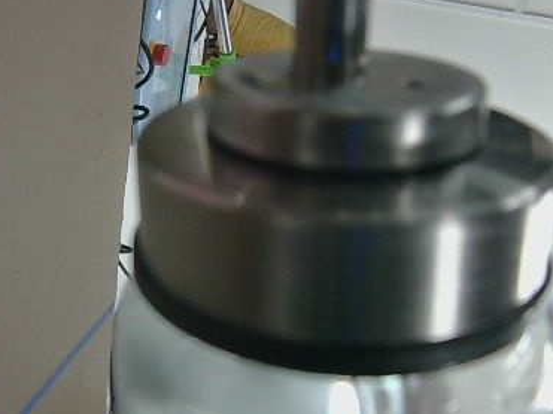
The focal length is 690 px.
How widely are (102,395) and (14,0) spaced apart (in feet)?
1.555

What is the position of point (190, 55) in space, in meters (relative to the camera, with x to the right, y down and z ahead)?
(-0.140, -0.245, 1.105)

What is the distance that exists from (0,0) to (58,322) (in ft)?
0.917

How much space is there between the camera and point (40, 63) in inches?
16.99

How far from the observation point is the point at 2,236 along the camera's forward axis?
428 millimetres

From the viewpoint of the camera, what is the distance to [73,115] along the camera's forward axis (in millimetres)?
500

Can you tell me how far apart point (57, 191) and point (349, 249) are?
11.94 inches

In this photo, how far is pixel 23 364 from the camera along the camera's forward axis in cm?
50.0

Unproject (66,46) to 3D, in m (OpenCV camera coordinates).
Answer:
(-0.144, -0.110, 0.464)

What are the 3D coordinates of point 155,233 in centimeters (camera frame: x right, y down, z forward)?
(-5.3, 1.1, 30.0)

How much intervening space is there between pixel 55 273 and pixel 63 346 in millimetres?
82

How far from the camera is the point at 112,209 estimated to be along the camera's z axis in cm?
63.5

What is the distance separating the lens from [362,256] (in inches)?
10.36

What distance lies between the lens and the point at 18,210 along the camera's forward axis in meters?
0.444

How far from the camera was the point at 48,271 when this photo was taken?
0.513m

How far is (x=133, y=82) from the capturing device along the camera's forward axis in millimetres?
618
